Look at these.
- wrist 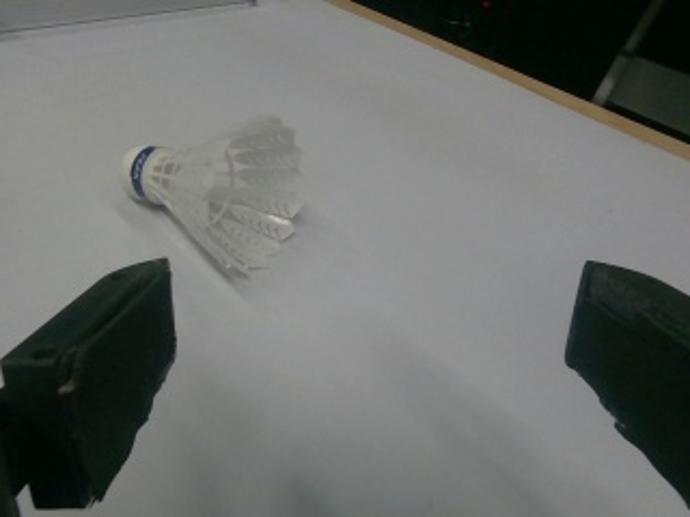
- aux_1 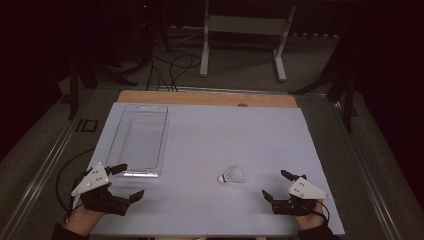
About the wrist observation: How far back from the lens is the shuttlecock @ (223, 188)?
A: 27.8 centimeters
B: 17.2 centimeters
B: 17.2 centimeters

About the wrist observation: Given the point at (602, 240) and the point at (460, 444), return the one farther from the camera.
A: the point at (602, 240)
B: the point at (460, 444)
A: the point at (602, 240)

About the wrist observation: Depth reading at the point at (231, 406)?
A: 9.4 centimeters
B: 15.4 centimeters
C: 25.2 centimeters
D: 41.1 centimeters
B: 15.4 centimeters

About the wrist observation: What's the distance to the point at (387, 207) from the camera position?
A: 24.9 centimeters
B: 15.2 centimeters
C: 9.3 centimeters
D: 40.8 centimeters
A: 24.9 centimeters

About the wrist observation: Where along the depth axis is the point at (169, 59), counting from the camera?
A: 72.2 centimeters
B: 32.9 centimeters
B: 32.9 centimeters

